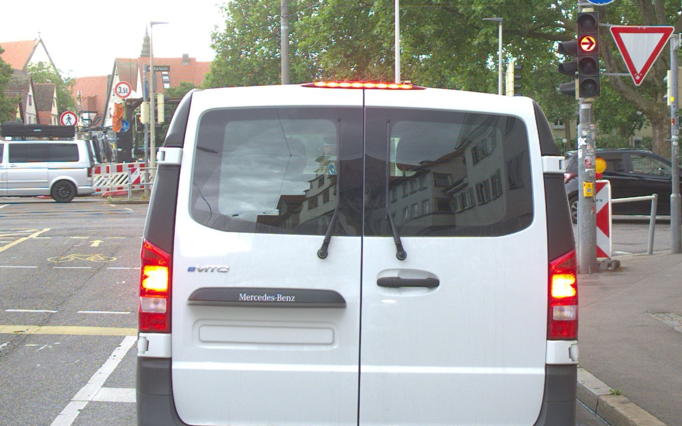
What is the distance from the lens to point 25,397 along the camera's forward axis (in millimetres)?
9028

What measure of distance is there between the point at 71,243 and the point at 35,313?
9.10 metres

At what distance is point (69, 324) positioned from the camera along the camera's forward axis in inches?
497

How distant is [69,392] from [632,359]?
4112 mm

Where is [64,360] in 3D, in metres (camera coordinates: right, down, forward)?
(-2.12, 1.13, 10.61)

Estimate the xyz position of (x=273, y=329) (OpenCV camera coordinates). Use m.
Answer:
(-0.27, 0.45, 5.45)

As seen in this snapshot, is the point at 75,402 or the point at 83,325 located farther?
the point at 83,325

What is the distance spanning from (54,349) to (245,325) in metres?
5.97

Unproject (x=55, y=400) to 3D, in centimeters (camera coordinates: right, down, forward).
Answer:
(-184, 120, 891)

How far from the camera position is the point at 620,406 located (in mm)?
8325

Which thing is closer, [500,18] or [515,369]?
[515,369]

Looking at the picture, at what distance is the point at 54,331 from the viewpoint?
12.0 meters

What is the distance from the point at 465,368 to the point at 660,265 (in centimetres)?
1427

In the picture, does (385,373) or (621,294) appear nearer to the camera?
(385,373)

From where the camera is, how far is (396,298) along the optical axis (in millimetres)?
5341

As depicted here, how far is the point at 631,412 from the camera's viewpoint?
27.0 ft

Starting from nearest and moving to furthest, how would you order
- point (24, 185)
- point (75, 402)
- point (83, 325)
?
1. point (75, 402)
2. point (83, 325)
3. point (24, 185)

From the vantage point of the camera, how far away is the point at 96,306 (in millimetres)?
14036

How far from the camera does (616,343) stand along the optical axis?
11.2 m

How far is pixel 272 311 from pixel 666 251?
1654 centimetres

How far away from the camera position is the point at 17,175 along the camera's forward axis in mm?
40842

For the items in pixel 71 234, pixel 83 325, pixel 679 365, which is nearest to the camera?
pixel 679 365

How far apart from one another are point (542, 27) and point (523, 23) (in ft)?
2.24
